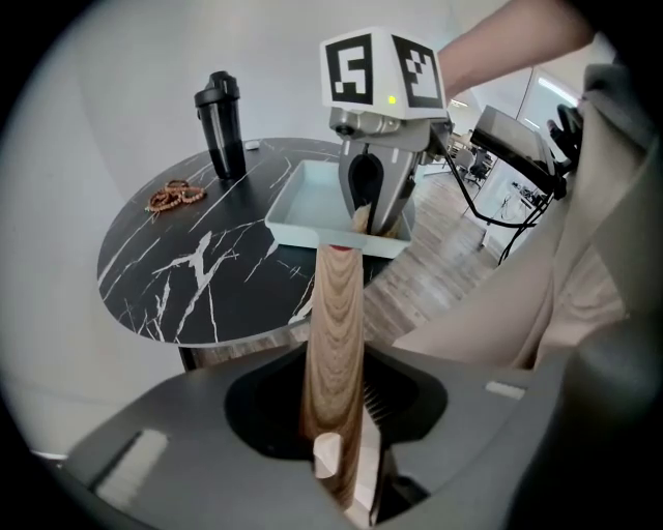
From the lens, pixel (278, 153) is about 40.8 cm away.
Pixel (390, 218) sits 15.8 cm from the camera.
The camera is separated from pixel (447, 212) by 168.9 cm.
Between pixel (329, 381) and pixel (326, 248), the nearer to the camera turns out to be pixel (329, 381).
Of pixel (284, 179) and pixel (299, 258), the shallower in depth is pixel (299, 258).
